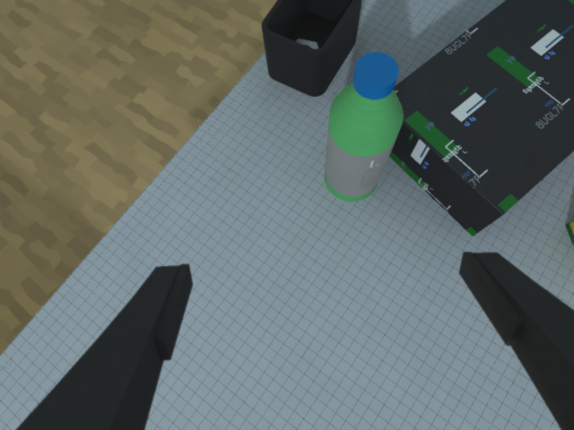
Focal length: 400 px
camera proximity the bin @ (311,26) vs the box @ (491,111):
box
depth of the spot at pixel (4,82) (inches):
63.8
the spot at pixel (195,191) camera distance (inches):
17.7
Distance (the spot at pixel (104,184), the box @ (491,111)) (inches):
53.7
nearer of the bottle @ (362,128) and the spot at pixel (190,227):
bottle @ (362,128)
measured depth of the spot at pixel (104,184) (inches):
57.1
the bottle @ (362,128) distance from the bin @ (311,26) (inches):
10.5
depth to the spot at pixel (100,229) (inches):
54.9
